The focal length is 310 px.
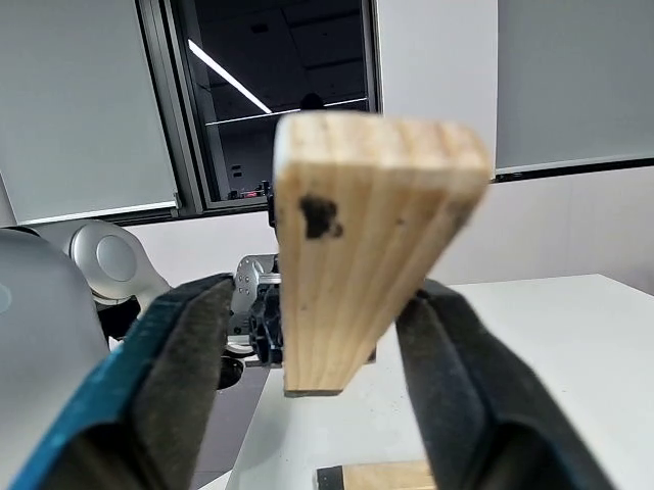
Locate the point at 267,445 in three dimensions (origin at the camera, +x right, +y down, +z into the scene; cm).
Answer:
(-6.8, 23.1, 39.1)

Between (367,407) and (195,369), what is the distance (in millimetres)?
408

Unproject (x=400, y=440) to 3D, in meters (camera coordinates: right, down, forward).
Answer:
(0.094, 0.213, 0.371)

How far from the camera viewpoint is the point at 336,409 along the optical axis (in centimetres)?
43.2

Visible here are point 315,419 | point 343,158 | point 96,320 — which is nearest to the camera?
point 343,158

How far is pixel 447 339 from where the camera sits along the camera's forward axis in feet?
0.207

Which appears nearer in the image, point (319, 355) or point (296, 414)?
point (319, 355)

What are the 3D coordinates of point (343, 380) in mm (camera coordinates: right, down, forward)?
(8, 43, 112)

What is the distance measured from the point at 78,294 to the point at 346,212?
274 millimetres

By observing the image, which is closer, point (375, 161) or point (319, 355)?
point (375, 161)

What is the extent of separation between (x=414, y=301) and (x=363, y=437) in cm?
36.9

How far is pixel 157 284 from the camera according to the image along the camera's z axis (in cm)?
34.5

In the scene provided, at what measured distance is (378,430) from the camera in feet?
1.278

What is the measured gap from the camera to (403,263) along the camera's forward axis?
2.58 inches

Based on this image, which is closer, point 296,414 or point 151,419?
point 151,419

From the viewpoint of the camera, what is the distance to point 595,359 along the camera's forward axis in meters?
0.457

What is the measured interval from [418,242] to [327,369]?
6.1cm

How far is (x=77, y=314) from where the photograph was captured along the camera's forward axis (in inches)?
9.37

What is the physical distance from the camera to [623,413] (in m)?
0.357

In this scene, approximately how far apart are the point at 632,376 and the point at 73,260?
2.180ft

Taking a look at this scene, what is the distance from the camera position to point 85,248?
0.899 ft

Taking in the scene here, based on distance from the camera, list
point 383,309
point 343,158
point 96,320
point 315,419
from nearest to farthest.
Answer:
point 343,158 < point 383,309 < point 96,320 < point 315,419

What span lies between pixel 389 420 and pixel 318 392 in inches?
12.92
